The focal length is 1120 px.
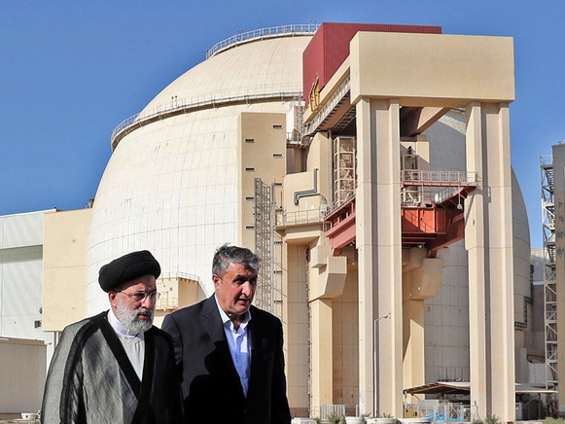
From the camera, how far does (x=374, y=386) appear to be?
49.0 m

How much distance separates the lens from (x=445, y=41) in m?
51.5

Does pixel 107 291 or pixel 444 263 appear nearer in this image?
pixel 107 291

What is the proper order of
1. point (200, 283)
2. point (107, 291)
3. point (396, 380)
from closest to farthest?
point (107, 291) → point (396, 380) → point (200, 283)

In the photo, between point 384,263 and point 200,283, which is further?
point 200,283

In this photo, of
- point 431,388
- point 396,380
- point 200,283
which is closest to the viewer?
point 396,380

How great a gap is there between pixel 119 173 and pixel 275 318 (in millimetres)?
70879

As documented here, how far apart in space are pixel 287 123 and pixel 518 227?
1712 centimetres

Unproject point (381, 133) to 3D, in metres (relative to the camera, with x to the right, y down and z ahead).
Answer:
(4.57, -3.60, 51.49)

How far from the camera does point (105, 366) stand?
7.40 meters

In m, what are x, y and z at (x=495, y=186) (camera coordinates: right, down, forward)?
(9.91, -1.20, 52.02)

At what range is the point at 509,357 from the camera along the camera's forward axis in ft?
164

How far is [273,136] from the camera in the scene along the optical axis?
65938 mm

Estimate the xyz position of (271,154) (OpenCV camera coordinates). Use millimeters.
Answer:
(-629, -3401, 65751)

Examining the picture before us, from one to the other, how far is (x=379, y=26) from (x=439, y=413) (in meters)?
21.0

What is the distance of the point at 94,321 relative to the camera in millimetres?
7541

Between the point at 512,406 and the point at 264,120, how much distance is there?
24294 mm

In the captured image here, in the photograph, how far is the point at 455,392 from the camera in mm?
60082

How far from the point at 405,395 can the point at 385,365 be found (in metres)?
11.9

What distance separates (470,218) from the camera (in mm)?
51583

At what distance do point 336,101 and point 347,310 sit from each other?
1423 cm

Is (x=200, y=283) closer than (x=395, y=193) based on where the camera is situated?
No

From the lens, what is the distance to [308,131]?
6372cm
